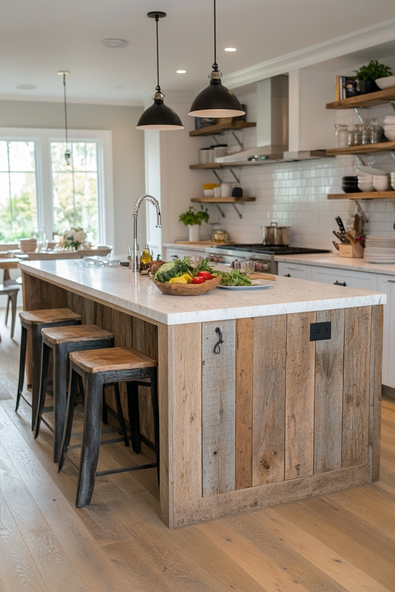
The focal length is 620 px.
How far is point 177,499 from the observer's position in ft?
8.32

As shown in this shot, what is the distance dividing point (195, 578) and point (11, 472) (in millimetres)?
1323

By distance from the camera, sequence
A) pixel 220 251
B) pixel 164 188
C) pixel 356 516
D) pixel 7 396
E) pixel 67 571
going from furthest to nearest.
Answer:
pixel 164 188 → pixel 220 251 → pixel 7 396 → pixel 356 516 → pixel 67 571

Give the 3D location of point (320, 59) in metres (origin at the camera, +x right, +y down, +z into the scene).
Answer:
(1.04, -2.00, 5.27)

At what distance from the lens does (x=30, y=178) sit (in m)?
8.22

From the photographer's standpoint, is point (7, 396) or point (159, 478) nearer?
point (159, 478)

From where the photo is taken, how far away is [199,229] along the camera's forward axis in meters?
7.55

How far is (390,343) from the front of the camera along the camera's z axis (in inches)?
169

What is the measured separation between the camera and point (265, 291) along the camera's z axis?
2.99 meters

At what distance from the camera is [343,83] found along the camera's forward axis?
4.96m

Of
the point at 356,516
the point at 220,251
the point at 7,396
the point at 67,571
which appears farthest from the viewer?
the point at 220,251

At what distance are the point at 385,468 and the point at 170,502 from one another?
4.01 ft

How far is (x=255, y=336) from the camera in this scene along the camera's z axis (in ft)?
8.57

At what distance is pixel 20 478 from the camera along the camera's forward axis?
3.06 m

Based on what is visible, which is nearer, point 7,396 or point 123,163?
point 7,396

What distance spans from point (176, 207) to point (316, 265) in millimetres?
2966

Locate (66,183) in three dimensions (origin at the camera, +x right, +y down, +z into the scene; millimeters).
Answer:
(-1760, -1511, 8406)

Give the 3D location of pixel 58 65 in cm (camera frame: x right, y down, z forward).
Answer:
(-133, -221, 599)

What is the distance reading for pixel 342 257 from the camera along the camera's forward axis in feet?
17.2

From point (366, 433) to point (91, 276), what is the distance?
1.77 metres

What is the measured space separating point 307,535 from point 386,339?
212 centimetres

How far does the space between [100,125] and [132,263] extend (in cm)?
489

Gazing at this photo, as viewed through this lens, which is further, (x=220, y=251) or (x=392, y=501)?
(x=220, y=251)
